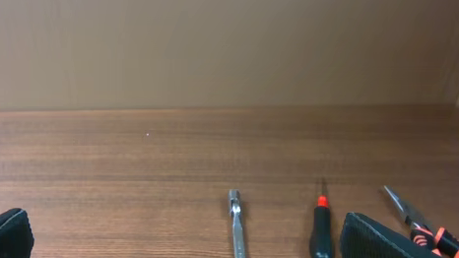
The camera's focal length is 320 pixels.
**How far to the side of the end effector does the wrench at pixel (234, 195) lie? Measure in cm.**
Compared with the fingertips, the wrench at pixel (234, 195) sits off to the side by 5.7 cm right.

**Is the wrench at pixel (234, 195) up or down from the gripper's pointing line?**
In gripper coordinates, the vertical direction toward the wrench at pixel (234, 195) is down.

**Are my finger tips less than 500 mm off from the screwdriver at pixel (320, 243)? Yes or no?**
Yes

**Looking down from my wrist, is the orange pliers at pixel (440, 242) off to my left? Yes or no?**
No

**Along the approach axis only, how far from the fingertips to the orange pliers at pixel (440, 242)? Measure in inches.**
The approach depth from the fingertips to the orange pliers at pixel (440, 242) is about 6.2 in.

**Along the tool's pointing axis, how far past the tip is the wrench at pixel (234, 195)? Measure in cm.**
The forward distance from the fingertips along the tool axis to the wrench at pixel (234, 195) is 22.6 cm.

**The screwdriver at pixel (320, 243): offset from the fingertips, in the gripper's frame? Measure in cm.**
Measured from the fingertips in gripper coordinates, the screwdriver at pixel (320, 243) lies 12.9 cm right, 17.3 cm down and 15.3 cm forward.

